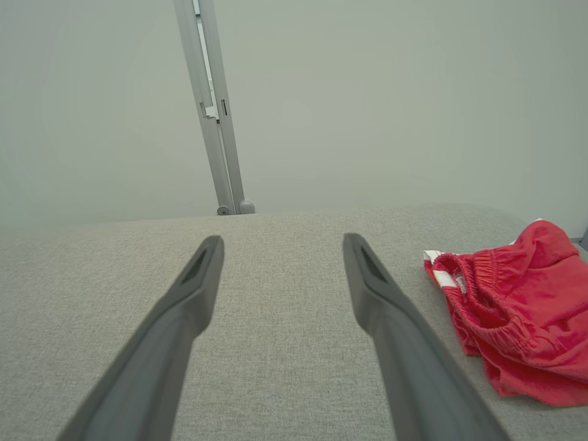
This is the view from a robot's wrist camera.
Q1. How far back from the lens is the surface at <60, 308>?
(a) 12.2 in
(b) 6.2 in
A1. (a) 12.2 in

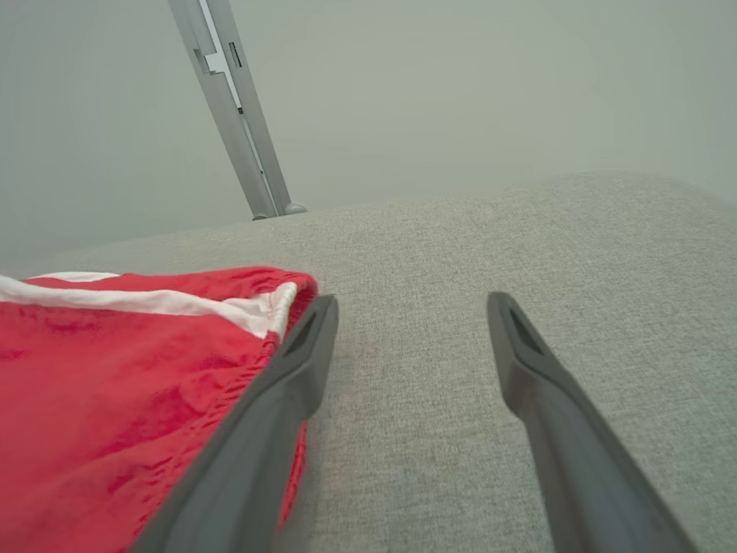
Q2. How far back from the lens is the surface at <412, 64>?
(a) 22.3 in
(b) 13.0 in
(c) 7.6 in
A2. (a) 22.3 in

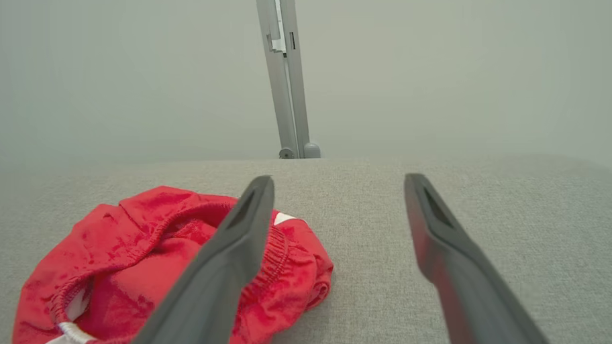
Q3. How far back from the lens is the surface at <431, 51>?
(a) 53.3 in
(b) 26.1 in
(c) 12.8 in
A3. (b) 26.1 in

